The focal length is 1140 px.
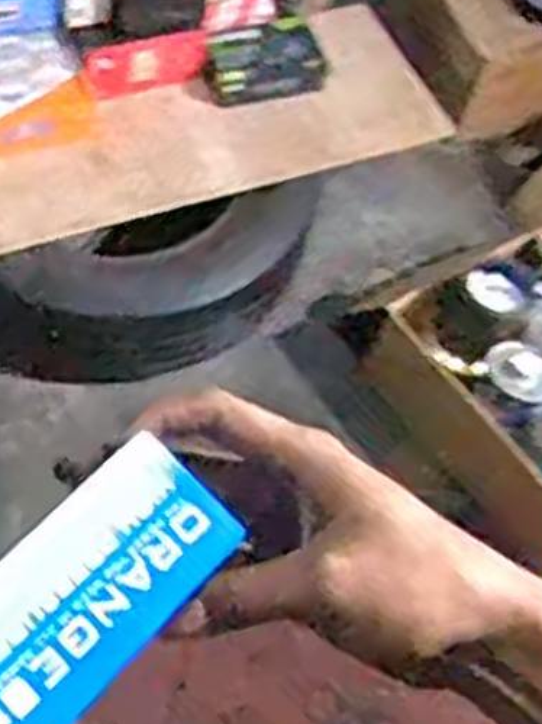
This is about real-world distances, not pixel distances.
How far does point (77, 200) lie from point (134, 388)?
295 millimetres

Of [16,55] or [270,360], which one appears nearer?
[16,55]

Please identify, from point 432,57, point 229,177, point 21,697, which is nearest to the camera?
point 21,697

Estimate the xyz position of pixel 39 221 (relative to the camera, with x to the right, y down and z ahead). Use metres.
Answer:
(-0.333, -0.203, 1.615)

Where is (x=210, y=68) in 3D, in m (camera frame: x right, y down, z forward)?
(-0.090, -0.445, 1.712)

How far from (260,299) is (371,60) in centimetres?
41.8

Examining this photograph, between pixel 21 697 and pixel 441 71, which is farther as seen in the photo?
pixel 441 71

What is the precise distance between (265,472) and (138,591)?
76 millimetres

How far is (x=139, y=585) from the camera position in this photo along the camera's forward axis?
1.260 ft

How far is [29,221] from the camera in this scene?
63.31 inches

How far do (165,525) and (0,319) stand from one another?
1291mm

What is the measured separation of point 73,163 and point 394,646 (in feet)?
4.272

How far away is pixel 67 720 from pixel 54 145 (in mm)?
1331

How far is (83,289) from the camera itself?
1.643m

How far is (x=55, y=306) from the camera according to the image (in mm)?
1638

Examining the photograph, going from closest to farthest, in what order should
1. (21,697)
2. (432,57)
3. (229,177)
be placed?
(21,697) < (229,177) < (432,57)

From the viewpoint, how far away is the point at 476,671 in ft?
1.416

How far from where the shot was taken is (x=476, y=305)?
1.665 metres

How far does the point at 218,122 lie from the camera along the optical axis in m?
1.717

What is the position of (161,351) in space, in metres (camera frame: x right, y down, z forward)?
(-0.164, -0.016, 1.701)

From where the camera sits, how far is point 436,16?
6.360 ft

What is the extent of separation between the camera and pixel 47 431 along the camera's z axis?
5.509ft

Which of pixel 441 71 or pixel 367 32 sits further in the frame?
pixel 441 71
